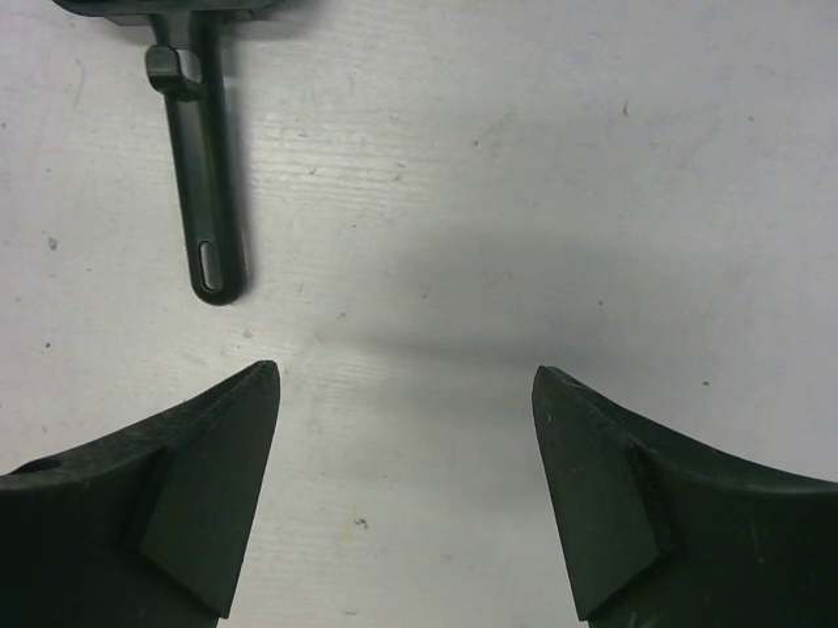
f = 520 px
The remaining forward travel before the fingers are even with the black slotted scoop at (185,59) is 0.116 m.
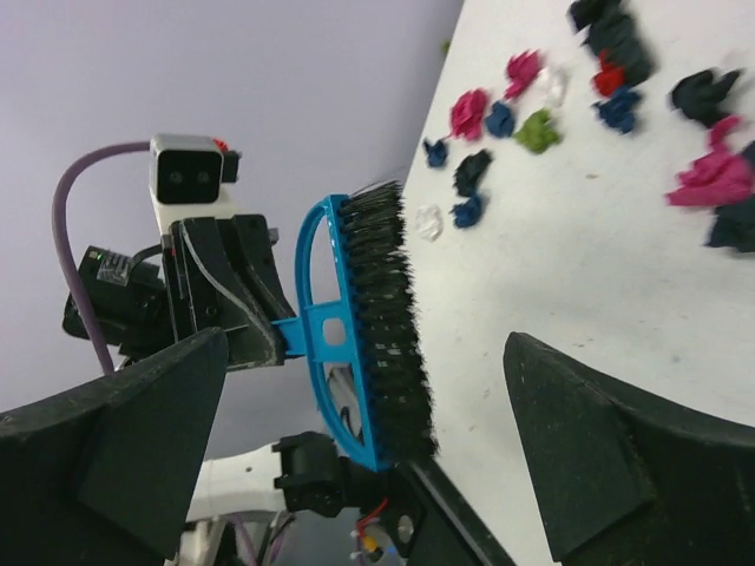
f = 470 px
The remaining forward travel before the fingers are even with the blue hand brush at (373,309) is 0.024 m.
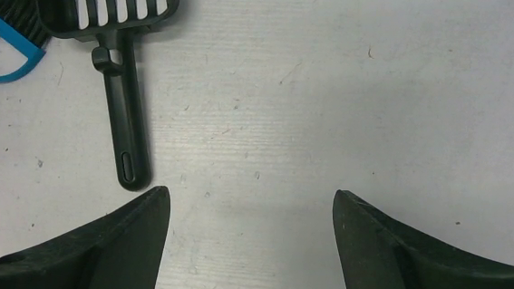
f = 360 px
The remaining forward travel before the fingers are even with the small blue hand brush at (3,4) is 0.184 m.
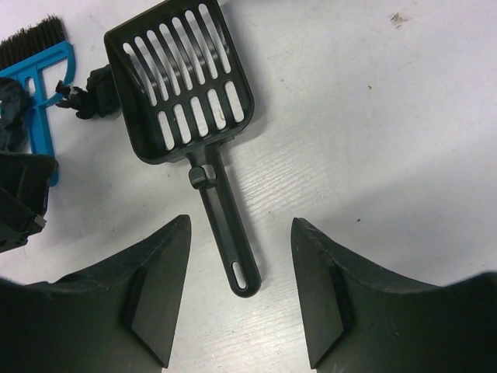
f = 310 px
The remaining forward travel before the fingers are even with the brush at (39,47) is 0.207 m.
